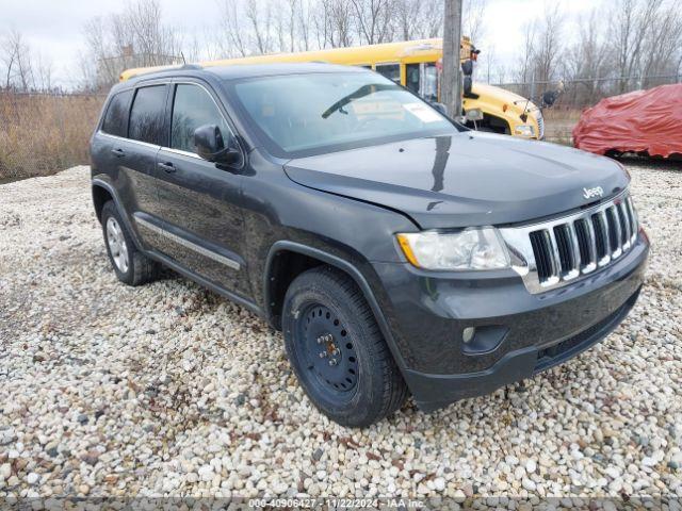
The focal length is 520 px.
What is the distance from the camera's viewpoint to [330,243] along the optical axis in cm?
235

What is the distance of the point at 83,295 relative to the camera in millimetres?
4758

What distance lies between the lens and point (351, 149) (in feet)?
9.69

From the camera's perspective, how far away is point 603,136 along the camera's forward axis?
34.7ft

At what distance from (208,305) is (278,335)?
2.98 ft

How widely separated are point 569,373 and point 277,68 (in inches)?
108

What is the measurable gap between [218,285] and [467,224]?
6.32 ft

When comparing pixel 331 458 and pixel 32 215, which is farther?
pixel 32 215

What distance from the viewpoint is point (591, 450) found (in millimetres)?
2480

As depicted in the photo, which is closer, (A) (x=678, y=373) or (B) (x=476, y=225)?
(B) (x=476, y=225)

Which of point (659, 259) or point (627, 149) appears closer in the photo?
point (659, 259)

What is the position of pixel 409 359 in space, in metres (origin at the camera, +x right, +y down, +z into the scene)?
(0.29, 0.44, 2.20)

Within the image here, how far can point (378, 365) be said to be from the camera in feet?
7.66

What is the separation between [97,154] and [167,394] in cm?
260

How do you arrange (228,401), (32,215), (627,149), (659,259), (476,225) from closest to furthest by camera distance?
(476,225) → (228,401) → (659,259) → (32,215) → (627,149)

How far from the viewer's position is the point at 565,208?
224 centimetres

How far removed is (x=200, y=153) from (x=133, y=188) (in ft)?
4.99

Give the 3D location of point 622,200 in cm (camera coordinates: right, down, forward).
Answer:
(147, -29, 270)

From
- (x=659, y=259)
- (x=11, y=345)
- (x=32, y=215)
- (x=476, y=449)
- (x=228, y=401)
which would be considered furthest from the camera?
(x=32, y=215)

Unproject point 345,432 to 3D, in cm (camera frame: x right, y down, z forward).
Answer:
(2, 92, 269)

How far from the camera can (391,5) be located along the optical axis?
92.0ft

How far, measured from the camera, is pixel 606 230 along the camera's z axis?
2.46 m

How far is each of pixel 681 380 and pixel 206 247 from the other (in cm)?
296
